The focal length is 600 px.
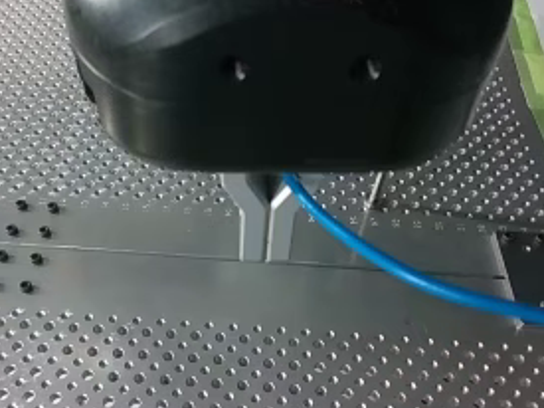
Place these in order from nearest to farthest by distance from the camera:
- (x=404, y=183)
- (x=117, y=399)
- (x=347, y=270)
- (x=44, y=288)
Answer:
1. (x=117, y=399)
2. (x=44, y=288)
3. (x=347, y=270)
4. (x=404, y=183)

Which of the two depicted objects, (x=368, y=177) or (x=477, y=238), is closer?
(x=477, y=238)

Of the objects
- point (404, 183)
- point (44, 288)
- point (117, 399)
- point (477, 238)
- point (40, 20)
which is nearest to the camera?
point (117, 399)

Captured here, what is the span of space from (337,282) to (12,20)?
54.5cm

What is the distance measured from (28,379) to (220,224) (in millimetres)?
215

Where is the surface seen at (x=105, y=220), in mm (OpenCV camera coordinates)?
(-156, 16, 555)

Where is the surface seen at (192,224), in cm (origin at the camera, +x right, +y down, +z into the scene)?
(-7.4, 2.0, 56.1)

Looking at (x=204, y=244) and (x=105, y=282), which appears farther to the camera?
(x=204, y=244)

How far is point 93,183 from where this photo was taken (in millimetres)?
585

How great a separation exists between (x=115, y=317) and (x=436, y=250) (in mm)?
294

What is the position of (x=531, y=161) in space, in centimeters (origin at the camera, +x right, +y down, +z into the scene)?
(26.9, -4.4, 65.6)

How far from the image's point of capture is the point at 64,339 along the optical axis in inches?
18.50

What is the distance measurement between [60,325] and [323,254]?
0.778ft

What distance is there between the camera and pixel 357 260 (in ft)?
1.80

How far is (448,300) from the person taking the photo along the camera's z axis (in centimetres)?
53.0

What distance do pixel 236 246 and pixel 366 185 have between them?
0.15 m

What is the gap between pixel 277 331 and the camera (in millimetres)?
497

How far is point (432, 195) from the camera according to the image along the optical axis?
61.2 cm

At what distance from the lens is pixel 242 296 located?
514mm

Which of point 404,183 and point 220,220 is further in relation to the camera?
point 404,183

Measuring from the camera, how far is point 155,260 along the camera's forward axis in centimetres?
53.0

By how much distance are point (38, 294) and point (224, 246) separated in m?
0.17

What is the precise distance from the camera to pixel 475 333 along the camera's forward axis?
1.673ft
